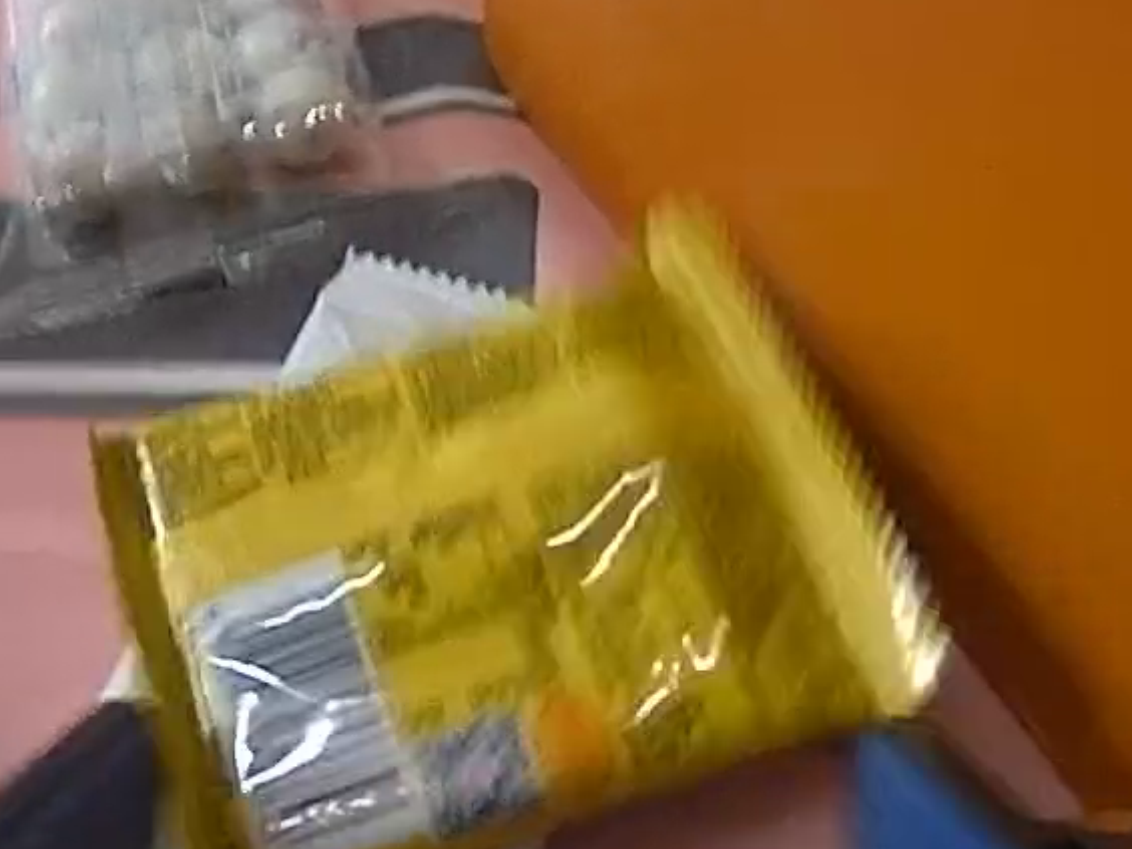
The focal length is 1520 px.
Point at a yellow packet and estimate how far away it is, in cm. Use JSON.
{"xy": [442, 605], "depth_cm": 16.4}
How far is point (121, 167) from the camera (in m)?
0.224
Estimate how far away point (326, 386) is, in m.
0.182
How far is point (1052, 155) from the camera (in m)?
0.127
